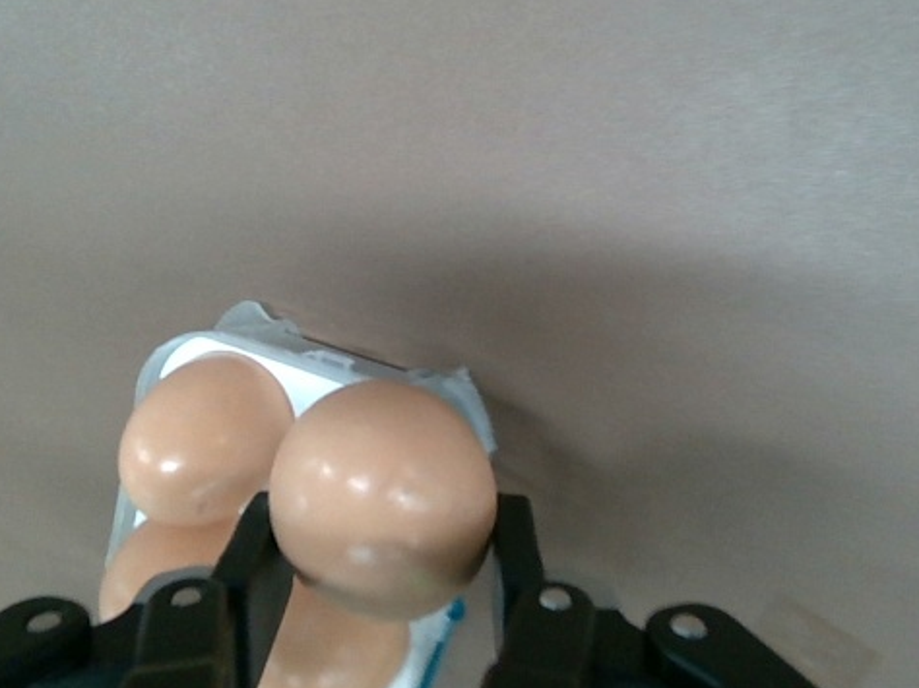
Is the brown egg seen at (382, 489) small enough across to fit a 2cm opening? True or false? false
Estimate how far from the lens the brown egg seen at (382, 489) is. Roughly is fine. It's about 13cm away.
